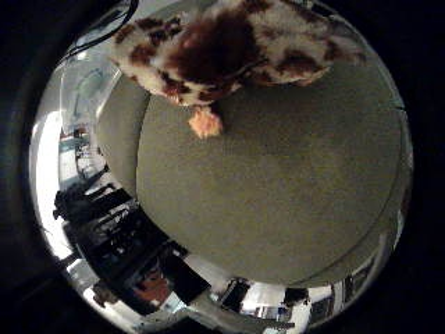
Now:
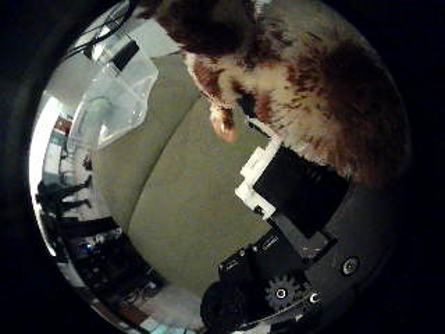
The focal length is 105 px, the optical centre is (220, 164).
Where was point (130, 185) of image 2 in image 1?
[126, 139]
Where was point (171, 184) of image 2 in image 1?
[170, 111]
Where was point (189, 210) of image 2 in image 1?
[201, 144]
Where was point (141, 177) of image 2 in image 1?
[135, 122]
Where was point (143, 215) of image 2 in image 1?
[145, 171]
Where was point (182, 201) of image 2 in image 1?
[189, 130]
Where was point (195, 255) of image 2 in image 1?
[217, 219]
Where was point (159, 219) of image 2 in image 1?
[161, 170]
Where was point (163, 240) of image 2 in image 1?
[171, 200]
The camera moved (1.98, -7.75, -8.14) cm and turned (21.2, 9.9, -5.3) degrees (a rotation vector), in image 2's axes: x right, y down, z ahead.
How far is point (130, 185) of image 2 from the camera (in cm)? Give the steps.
Same point in image 1: (126, 139)
Lens distortion: too large to triangulate
Depth by eye ≈ 24.3 cm
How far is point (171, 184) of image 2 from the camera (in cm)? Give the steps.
Same point in image 1: (170, 111)
Lens distortion: too large to triangulate
Depth by eye ≈ 21.8 cm
